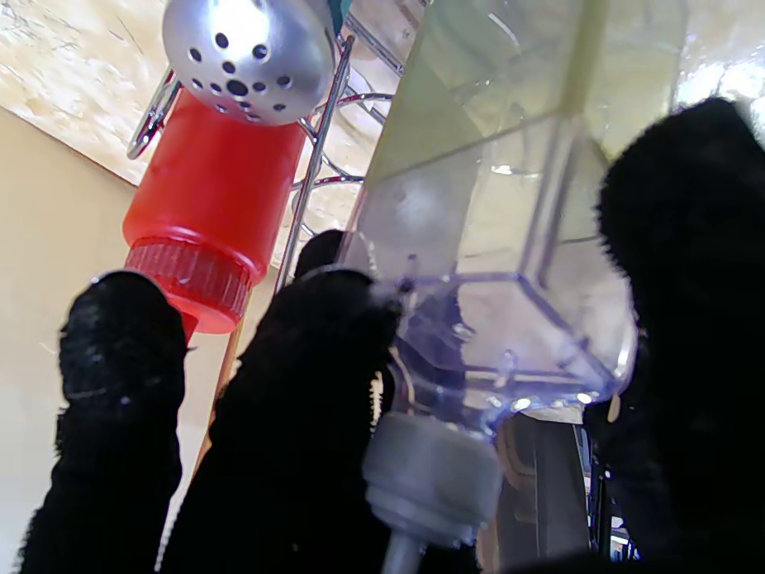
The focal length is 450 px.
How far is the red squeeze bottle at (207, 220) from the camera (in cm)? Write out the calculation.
Real size ≈ 4.3 cm
Edge pixels: (133, 199), (274, 240)
Size in the image = √((274 - 133)² + (240 - 199)²) = 147 px
Depth = focal length × real size / size in the image = 450 × 4.3 / 147 = 13.2 cm
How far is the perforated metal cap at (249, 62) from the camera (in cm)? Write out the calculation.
Real size ≈ 3.6 cm
Edge pixels: (171, 62), (335, 62)
Size in the image = 335 - 171 = 164 px
Depth = focal length × real size / size in the image = 450 × 3.6 / 164 = 9.9 cm
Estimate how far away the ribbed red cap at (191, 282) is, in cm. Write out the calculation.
Real size ≈ 3.7 cm
Edge pixels: (130, 250), (244, 309)
Size in the image = √((244 - 130)² + (309 - 250)²) = 128 px
Depth = focal length × real size / size in the image = 450 × 3.7 / 128 = 13.0 cm
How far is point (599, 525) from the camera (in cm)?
83.5
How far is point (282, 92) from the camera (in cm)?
10.2
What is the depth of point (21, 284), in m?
0.302
